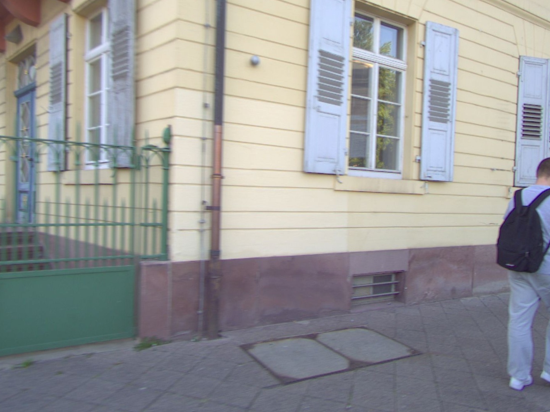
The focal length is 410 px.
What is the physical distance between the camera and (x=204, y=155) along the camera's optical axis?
396 centimetres

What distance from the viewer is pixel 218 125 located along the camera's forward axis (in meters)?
3.90

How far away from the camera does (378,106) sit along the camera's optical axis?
6.04 meters

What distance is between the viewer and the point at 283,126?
442 cm

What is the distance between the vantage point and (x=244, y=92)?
4.15m

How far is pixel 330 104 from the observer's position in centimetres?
463

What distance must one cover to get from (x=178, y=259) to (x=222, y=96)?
5.18 ft

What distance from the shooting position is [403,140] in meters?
5.57

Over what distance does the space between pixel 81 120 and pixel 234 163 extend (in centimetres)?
272

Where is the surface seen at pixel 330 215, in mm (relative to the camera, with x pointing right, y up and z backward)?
(642, -109, -4787)

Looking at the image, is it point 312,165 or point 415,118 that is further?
point 415,118

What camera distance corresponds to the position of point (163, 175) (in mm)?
3836

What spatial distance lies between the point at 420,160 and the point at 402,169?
0.25m

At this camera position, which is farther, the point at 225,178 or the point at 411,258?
the point at 411,258

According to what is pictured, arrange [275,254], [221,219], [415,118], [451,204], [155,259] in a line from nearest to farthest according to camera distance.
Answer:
[155,259]
[221,219]
[275,254]
[415,118]
[451,204]

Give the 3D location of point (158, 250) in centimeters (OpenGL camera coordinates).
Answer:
(-110, -40, -384)

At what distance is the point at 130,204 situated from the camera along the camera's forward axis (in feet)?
12.4

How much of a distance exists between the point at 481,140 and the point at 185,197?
15.5ft

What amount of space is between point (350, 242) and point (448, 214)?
1852 millimetres

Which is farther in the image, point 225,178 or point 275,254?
point 275,254

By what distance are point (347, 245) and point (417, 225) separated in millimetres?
1271

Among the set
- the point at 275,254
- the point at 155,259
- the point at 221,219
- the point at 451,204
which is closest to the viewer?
the point at 155,259

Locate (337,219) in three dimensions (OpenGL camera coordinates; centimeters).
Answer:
(75, -15, -488)
